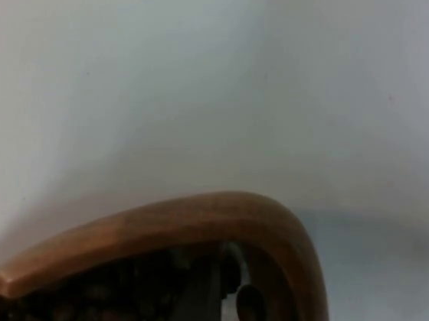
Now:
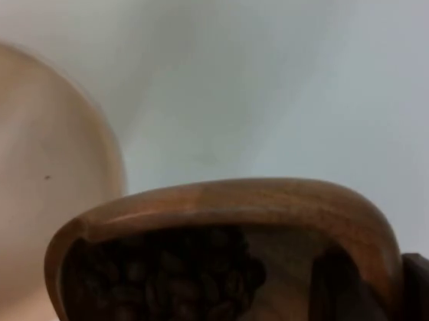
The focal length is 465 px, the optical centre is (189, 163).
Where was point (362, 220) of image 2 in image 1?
on the gripper
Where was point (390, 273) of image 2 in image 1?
on the gripper
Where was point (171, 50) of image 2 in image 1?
[72, 86]
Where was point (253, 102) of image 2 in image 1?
[322, 159]
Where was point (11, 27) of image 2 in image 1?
out of view
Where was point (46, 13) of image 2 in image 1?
out of view
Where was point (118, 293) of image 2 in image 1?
moved
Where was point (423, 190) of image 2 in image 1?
out of view
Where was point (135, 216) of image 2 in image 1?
moved
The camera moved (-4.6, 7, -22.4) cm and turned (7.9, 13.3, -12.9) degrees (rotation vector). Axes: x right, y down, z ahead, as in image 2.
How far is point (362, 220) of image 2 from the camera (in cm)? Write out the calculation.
In image 1: it moves with the camera, so can't triangulate
Depth ≈ 10.0 cm
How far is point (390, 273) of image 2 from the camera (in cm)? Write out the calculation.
In image 1: it moves with the camera, so can't triangulate
Depth ≈ 10.4 cm
